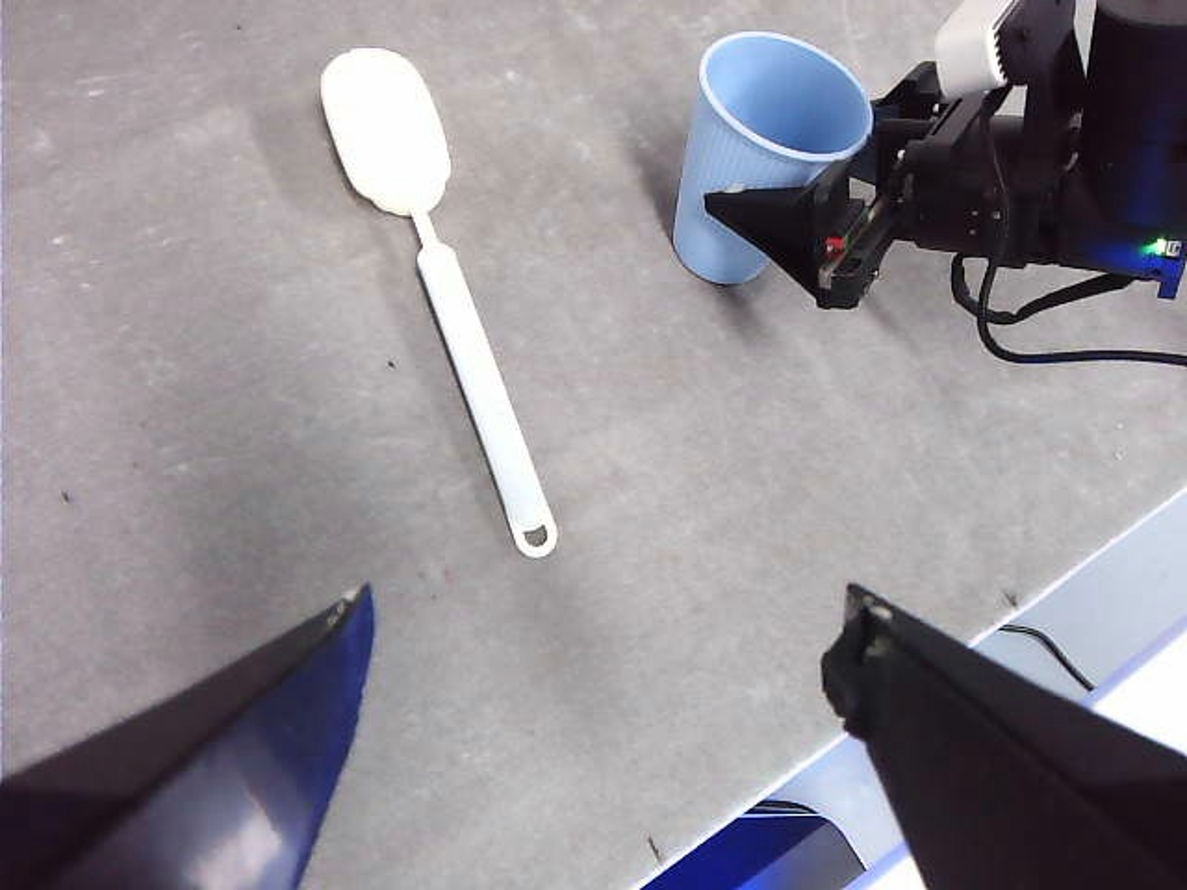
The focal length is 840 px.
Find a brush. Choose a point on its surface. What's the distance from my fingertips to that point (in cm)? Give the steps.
Where the fingertips would meet: pixel (606, 616), depth ≈ 13.3 cm
Brush: pixel (447, 279), depth ≈ 41.3 cm
Forward = object depth − fingertip depth = 41.3 − 13.3 = 28.0 cm
Right of the fingertips ≈ -7.8 cm
Down from the fingertips ≈ -10.9 cm
Total distance = √(forward² + right² + down²) = √(28.0² + (-7.8)² + (-10.9)²) = 31.0 cm
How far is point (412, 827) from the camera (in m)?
0.32
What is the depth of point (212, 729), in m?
0.09
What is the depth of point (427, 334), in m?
0.42
